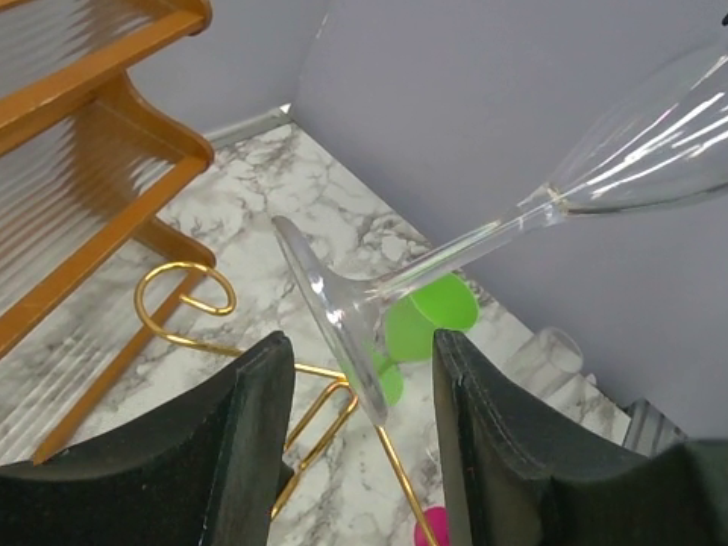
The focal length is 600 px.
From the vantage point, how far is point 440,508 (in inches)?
25.18

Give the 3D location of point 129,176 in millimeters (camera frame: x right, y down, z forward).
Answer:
(-245, -101, 633)

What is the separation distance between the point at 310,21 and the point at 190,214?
0.36 meters

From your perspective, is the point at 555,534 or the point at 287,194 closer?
the point at 555,534

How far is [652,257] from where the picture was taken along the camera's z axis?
0.80m

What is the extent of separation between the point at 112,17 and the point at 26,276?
0.861 ft

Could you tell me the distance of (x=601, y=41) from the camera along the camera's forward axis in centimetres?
73.3

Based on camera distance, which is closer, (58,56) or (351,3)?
(58,56)

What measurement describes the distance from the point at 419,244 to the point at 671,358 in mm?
408

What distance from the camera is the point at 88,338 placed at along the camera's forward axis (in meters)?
0.60

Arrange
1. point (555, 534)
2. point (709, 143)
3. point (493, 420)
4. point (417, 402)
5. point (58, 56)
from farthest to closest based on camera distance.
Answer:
point (417, 402)
point (58, 56)
point (709, 143)
point (493, 420)
point (555, 534)

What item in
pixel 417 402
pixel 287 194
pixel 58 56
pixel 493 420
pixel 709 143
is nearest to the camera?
pixel 493 420

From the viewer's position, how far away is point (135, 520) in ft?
0.18

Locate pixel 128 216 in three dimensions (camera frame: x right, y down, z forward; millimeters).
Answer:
(-199, -48, 511)

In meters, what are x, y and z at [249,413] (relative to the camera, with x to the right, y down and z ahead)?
(-0.019, 0.023, 0.098)

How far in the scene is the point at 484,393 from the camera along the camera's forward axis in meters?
0.10

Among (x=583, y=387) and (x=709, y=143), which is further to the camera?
(x=583, y=387)

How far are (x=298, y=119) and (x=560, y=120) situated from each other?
17.76 inches

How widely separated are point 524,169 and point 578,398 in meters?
0.34

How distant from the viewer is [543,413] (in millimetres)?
90

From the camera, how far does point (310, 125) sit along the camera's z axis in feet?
3.36

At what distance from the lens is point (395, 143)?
95.4 centimetres

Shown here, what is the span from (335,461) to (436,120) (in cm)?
52.9
